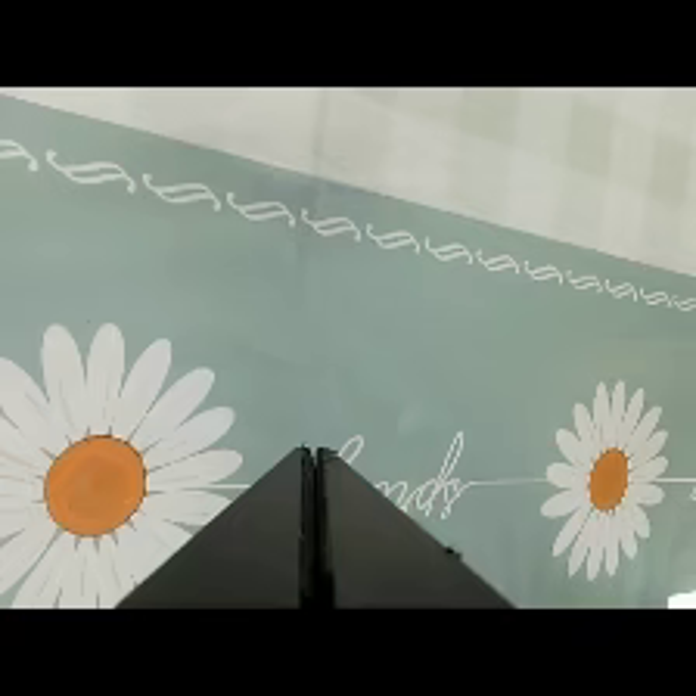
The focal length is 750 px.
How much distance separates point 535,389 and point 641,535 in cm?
15.0

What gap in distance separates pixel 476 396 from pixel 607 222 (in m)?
0.137

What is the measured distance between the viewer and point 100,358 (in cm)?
27.5

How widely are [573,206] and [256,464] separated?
23.1cm

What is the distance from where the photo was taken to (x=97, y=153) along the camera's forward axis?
267 mm

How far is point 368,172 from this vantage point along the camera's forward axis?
1.094 feet

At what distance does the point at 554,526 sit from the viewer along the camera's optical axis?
1.416 feet

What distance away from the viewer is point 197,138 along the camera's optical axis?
287 mm

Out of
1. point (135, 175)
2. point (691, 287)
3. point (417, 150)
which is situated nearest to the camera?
point (135, 175)

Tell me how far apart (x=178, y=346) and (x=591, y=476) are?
27.7cm

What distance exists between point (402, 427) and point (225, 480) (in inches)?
3.75

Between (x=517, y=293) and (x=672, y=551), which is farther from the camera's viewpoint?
(x=672, y=551)

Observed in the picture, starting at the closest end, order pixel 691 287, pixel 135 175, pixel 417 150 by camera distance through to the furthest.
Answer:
1. pixel 135 175
2. pixel 417 150
3. pixel 691 287

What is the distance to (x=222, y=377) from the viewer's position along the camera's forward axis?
0.303m

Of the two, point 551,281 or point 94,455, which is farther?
point 551,281

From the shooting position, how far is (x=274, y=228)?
12.22 inches

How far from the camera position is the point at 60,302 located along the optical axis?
0.265 meters

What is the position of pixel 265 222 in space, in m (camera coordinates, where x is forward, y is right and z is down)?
(0.308, -0.024, -0.057)

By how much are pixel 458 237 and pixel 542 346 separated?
0.086 m

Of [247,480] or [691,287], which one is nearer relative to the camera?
[247,480]

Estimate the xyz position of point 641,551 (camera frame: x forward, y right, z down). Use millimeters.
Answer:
(485, 206, 125)

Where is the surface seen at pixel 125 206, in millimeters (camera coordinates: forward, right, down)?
(274, -73, -56)

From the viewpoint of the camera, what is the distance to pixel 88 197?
26.7 centimetres
